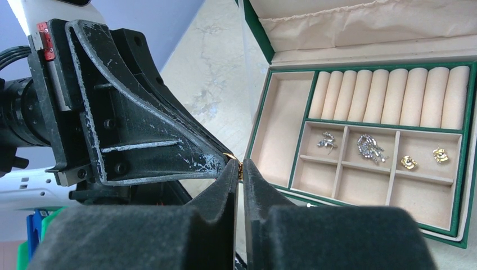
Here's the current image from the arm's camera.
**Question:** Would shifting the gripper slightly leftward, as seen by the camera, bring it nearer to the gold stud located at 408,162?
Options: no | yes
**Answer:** no

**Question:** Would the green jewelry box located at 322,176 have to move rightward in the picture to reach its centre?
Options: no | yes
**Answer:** no

